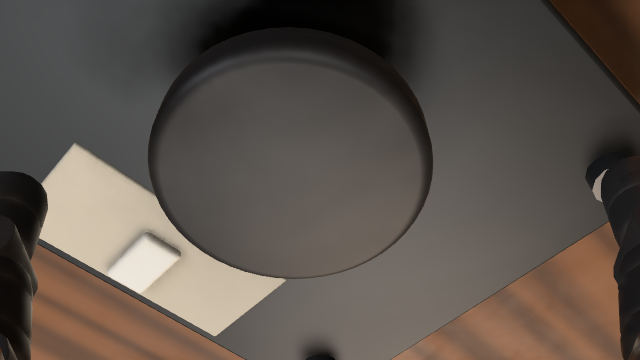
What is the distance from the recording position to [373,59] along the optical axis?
0.486 ft

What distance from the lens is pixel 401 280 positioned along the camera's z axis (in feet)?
0.759

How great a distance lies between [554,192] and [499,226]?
0.072 feet

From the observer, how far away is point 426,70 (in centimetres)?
18.0

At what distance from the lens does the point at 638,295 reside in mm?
109

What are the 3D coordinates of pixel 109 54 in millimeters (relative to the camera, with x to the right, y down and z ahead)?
(-61, -36, 177)

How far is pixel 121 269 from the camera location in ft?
0.731

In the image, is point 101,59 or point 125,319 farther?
point 125,319

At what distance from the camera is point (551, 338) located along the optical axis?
0.320 meters

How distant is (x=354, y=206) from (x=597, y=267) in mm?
177

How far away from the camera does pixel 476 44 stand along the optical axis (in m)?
0.175

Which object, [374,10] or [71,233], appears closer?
[374,10]

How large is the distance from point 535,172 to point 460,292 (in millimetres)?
59

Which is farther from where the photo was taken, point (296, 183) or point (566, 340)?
point (566, 340)

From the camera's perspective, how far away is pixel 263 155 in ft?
0.512

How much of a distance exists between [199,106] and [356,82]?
0.125 ft

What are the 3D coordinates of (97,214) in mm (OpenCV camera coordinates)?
(-77, 12, 212)

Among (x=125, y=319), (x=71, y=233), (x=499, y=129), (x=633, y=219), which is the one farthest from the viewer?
(x=125, y=319)

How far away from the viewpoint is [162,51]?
0.177 meters

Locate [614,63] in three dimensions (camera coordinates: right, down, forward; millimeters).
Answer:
(110, -43, 227)

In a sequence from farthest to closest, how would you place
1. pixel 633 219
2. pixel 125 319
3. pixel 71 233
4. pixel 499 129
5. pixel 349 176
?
pixel 125 319
pixel 71 233
pixel 499 129
pixel 349 176
pixel 633 219

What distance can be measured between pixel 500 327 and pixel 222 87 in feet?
0.748

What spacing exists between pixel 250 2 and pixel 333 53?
4.0cm
